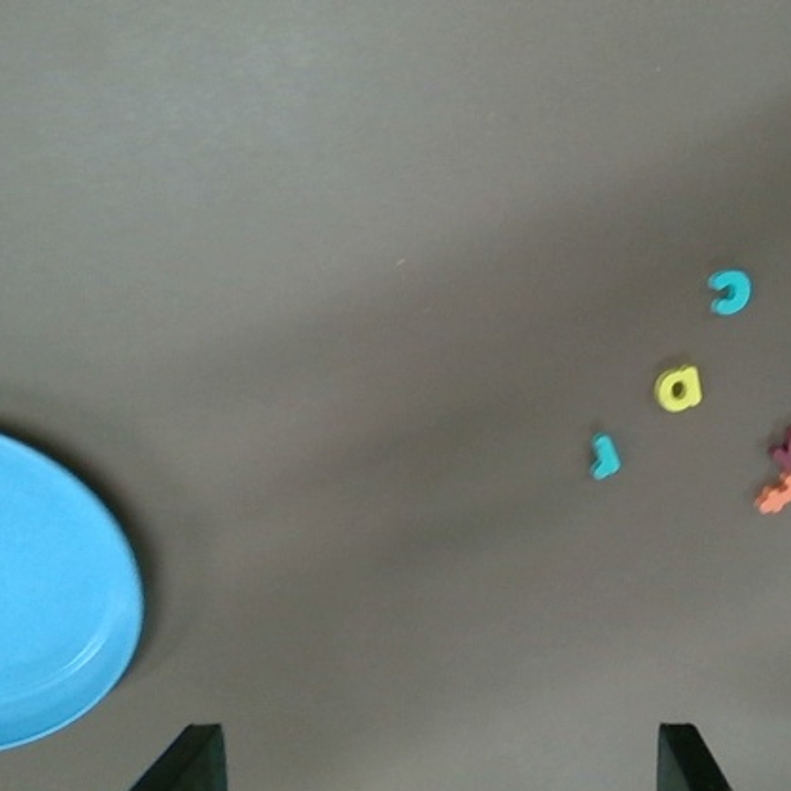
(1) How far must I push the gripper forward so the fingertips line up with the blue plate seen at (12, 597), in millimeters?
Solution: The blue plate seen at (12, 597) is 233 mm ahead.
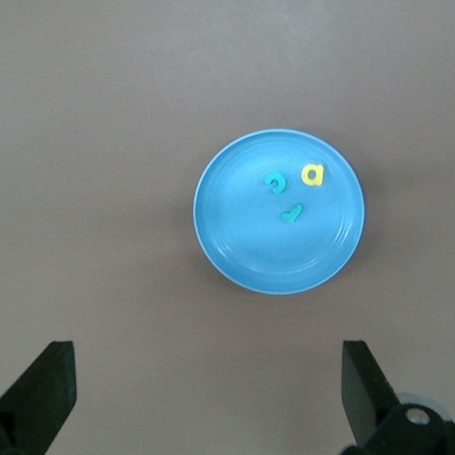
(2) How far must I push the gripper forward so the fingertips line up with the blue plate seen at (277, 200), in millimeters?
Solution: The blue plate seen at (277, 200) is 380 mm ahead.
